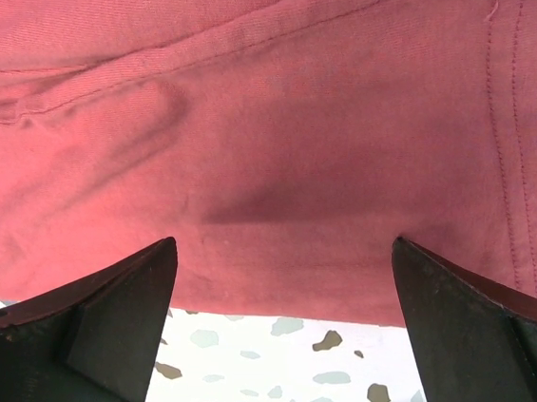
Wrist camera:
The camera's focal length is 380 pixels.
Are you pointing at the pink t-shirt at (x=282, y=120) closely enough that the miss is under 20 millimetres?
No.

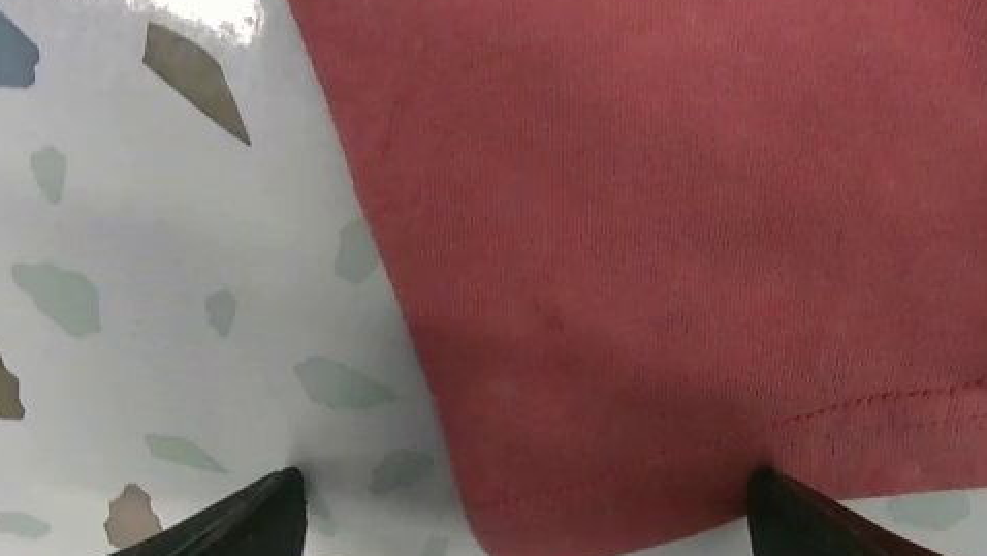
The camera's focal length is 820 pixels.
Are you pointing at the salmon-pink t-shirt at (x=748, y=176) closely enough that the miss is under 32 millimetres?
No.

